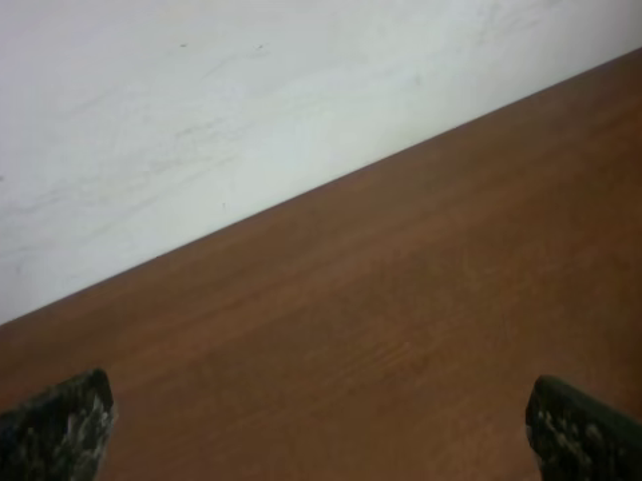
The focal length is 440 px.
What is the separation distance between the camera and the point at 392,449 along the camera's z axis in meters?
0.370

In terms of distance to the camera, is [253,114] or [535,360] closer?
[535,360]

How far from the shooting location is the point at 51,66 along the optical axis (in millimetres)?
347

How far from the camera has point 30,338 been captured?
0.494m

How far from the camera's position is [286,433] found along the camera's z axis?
1.285 ft

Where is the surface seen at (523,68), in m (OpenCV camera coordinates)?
(0.274, -0.233, 0.579)

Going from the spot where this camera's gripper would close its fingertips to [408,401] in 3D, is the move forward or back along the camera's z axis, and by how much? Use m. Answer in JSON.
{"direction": "forward", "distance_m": 0.298}

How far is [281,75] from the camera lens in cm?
43.7

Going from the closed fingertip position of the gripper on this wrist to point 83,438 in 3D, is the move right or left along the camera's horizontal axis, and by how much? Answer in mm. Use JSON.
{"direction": "left", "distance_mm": 47}

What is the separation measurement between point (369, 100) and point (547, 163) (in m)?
0.240

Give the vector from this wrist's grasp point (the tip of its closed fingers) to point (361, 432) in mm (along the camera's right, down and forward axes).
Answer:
(36, 136, 288)

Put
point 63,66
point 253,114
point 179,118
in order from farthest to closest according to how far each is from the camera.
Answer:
point 253,114, point 179,118, point 63,66

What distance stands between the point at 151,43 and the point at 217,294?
0.262 m

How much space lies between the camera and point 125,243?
505mm

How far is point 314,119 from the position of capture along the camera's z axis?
0.495m

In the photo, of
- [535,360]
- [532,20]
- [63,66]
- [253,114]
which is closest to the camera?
[63,66]

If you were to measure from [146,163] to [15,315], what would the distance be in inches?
10.03

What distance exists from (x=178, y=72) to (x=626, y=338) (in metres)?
0.480

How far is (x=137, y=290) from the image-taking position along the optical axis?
0.513 m

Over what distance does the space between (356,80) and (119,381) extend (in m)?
0.407

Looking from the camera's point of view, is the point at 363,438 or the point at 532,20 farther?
the point at 532,20

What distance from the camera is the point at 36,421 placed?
2.76 inches

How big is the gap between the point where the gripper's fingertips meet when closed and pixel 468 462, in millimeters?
324

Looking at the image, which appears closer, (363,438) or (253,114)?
(363,438)

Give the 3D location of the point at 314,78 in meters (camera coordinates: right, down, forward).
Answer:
(-0.006, -0.171, 0.456)

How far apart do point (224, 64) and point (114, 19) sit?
0.317 ft

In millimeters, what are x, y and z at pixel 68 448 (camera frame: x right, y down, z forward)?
(-46, 38, 80)
